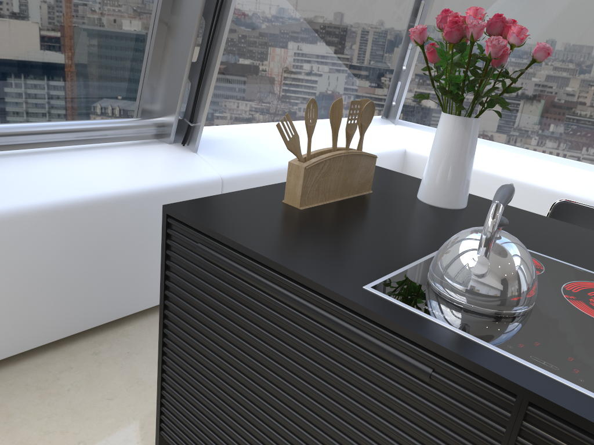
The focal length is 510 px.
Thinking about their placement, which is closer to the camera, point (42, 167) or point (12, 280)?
point (12, 280)

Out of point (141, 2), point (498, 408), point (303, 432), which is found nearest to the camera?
point (498, 408)

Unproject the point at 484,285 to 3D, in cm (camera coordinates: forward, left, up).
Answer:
(99, -36, -12)

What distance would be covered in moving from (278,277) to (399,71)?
3.29 m

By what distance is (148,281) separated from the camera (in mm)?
2312

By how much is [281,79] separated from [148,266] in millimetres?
1479

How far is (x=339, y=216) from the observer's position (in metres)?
1.43

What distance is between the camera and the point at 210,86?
2365 millimetres

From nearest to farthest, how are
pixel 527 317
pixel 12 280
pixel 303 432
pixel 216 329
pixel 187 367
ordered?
1. pixel 527 317
2. pixel 303 432
3. pixel 216 329
4. pixel 187 367
5. pixel 12 280

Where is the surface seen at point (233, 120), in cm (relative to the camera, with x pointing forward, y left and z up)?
(306, 38, 61)

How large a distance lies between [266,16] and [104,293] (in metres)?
1.66

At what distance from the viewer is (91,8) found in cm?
209

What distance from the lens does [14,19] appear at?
1.92m

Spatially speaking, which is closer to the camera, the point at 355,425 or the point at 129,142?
the point at 355,425

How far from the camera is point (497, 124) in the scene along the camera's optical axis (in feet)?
12.1

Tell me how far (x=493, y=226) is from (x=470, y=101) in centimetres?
308

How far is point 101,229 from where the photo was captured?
2.05 m

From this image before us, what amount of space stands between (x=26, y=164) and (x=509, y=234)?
5.84 ft

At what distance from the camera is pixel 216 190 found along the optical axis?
8.02ft

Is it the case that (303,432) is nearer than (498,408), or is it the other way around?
(498,408)

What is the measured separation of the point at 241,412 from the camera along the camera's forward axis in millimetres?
1306

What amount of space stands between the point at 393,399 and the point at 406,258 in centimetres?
36

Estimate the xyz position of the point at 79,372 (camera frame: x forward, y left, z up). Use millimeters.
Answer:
(1977, 835, -579)
